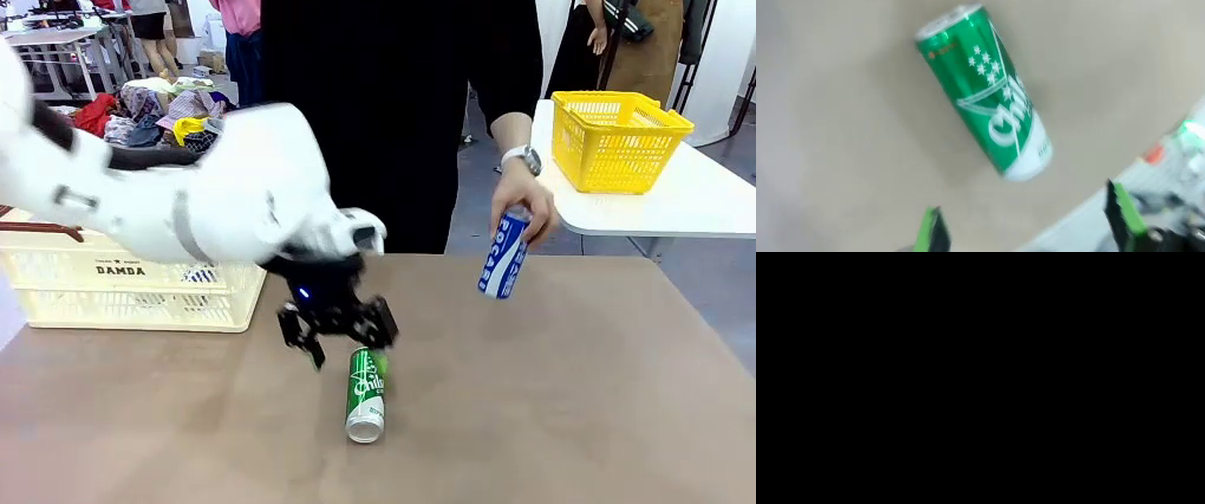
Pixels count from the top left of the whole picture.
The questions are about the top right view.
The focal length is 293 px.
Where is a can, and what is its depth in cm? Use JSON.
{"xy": [984, 89], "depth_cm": 18.6}
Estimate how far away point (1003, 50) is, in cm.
19.0
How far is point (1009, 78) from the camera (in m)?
0.194
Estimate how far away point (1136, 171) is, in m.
0.562
